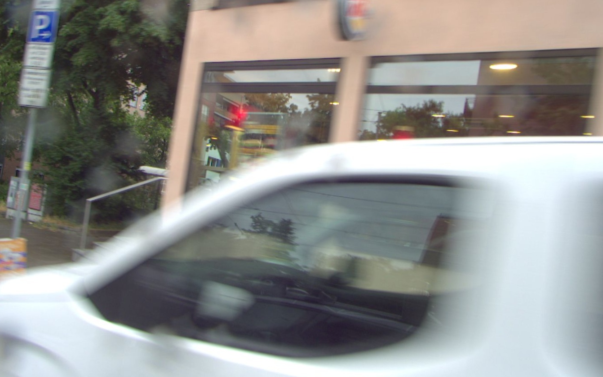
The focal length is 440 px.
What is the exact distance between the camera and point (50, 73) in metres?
5.60

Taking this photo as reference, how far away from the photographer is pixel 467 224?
108 cm

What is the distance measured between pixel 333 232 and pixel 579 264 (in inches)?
25.1

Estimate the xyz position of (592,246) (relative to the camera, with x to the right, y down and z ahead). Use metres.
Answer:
(0.66, 0.13, 1.09)

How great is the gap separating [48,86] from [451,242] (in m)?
5.93

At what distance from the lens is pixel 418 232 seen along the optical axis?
3.78ft

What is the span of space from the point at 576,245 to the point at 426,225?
1.26 feet

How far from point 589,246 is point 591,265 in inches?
3.9

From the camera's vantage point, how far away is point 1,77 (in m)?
23.4

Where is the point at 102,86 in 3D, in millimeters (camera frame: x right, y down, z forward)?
(-5886, -2886, 12704)

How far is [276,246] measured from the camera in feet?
7.27

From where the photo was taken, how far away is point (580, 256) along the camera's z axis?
114 centimetres

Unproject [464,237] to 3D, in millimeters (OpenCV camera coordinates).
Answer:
(410, 123, 1170)

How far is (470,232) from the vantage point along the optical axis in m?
1.11

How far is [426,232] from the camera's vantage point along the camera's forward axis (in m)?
1.17

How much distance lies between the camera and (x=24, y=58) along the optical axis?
18.4 feet
